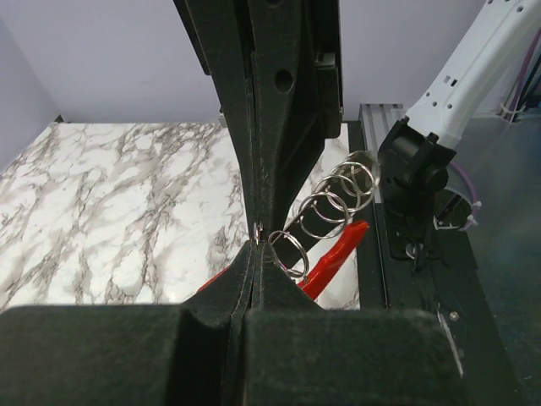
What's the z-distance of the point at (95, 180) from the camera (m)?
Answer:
The point at (95, 180) sits about 0.639 m away.
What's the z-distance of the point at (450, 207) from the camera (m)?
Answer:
The point at (450, 207) sits about 0.525 m away.
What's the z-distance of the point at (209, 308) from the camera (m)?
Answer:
The point at (209, 308) sits about 0.078 m away.
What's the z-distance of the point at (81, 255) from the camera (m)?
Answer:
The point at (81, 255) sits about 0.516 m away.
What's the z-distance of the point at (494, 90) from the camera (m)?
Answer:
The point at (494, 90) sits about 0.664 m away.
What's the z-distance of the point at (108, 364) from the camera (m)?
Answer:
The point at (108, 364) sits about 0.030 m away.
